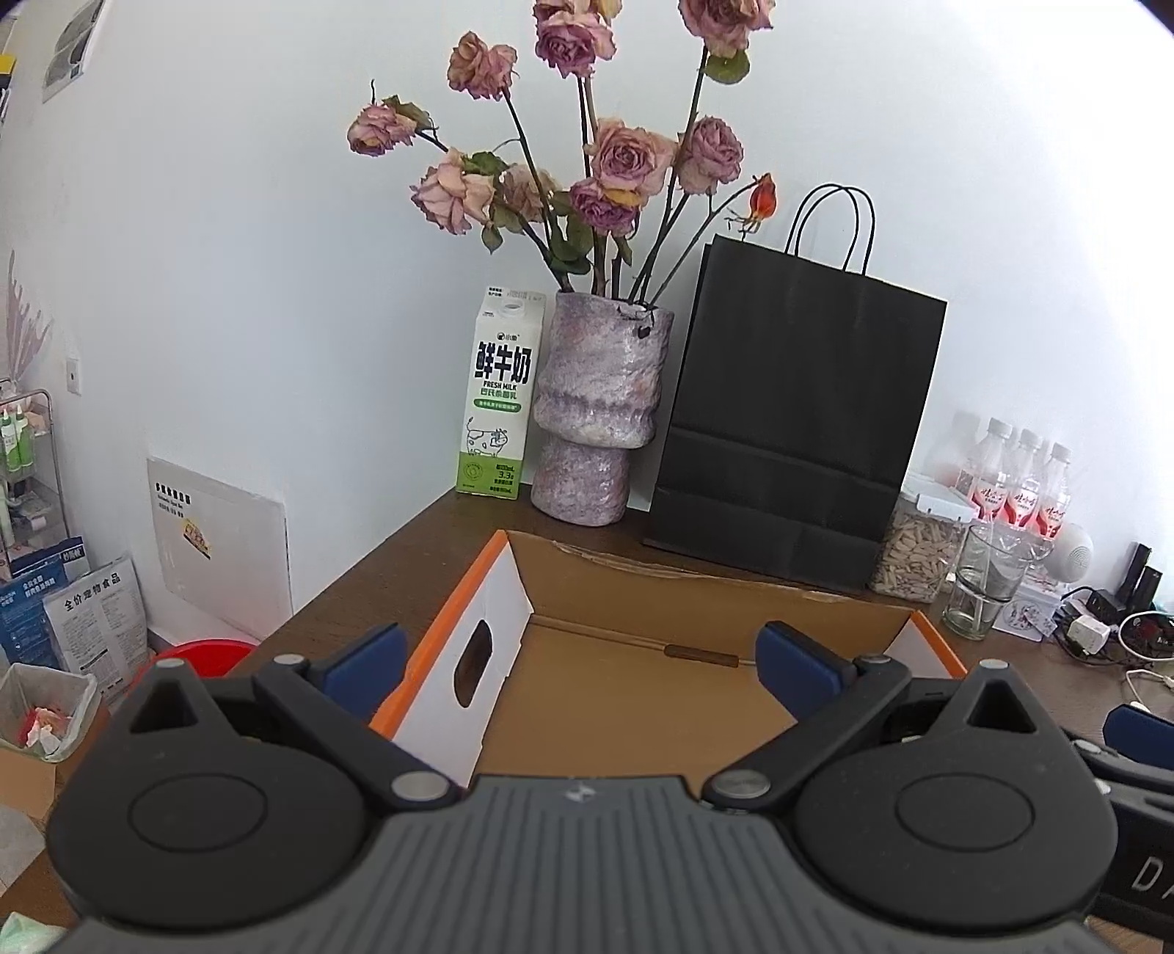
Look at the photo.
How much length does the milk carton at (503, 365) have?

About 23.2 centimetres.

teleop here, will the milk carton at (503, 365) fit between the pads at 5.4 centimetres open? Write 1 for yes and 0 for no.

0

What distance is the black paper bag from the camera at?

About 50.6 centimetres.

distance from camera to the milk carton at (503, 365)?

About 57.9 centimetres.

